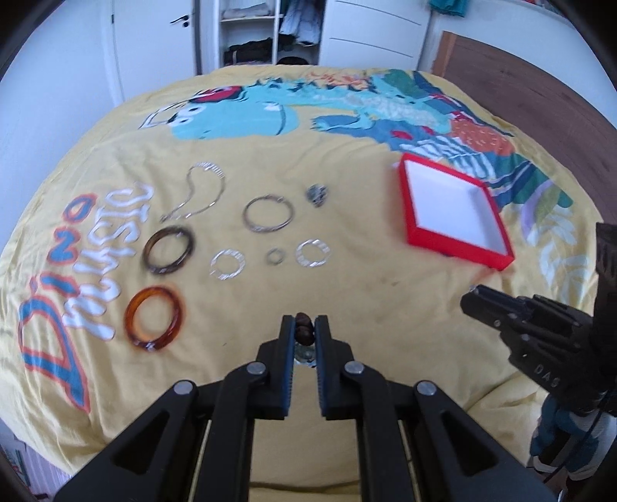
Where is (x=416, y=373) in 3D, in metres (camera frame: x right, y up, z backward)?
(0.118, -0.120, -0.213)

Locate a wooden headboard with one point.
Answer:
(540, 96)

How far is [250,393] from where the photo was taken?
0.210 ft

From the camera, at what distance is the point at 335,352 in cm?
8.5

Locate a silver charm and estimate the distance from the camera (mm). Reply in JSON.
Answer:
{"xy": [316, 194], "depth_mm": 358}

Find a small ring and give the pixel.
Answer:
(276,255)

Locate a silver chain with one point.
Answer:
(201, 192)

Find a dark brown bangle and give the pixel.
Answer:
(168,250)

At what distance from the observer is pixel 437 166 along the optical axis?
395 millimetres

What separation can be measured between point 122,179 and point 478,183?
734 millimetres

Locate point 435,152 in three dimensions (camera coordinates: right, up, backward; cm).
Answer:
(31.5, 26.0, -46.8)

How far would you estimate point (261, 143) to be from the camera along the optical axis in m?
0.423

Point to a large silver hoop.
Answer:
[268,213]

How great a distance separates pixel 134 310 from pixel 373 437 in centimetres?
27.9

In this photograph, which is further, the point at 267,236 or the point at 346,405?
the point at 267,236

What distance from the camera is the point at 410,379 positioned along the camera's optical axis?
0.209 meters

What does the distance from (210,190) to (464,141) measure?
0.738 m

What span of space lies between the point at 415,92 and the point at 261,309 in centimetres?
108.4

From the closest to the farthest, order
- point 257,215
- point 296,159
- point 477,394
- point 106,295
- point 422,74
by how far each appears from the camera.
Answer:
point 477,394
point 106,295
point 257,215
point 296,159
point 422,74

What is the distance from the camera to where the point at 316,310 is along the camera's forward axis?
9.86 inches

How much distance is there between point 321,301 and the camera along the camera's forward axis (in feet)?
0.843

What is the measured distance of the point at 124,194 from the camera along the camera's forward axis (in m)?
0.323

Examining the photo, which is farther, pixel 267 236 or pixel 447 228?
pixel 447 228
